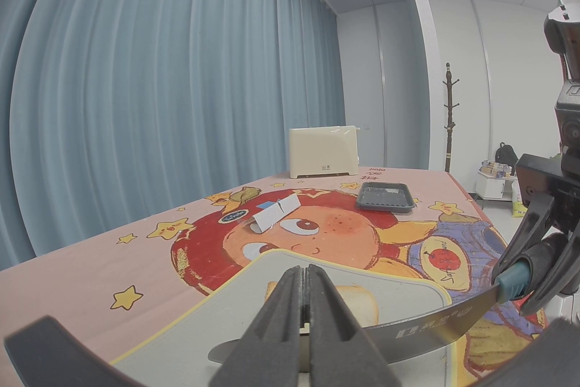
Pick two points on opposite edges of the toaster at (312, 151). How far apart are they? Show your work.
Real size ≈ 21.2 cm
Opposite edges: (289, 153), (356, 150)
Size in the image = √((356 - 289)² + (153 - 150)²) = 67 px
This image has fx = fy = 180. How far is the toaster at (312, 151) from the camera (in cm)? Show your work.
Depth = focal length · real size / size in the image = 180 · 21.2 / 67 = 57.0 cm
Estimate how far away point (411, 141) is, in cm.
242.3
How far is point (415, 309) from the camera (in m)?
0.108
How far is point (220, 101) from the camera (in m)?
0.948
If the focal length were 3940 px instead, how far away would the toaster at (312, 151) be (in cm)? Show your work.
Depth = focal length · real size / size in the image = 3940 · 21.2 / 67 = 1246.7 cm
